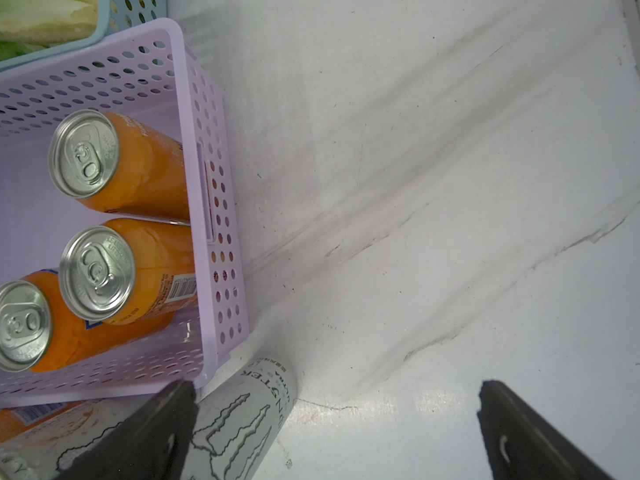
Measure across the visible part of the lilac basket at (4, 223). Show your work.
Actual size ≈ 25.4 cm
Opposite edges: (55, 56), (90, 398)
Size in the image = √((90 - 55)² + (398 - 56)²) = 344 px
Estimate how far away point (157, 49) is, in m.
0.24
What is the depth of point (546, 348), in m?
0.24
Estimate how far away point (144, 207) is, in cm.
21.5
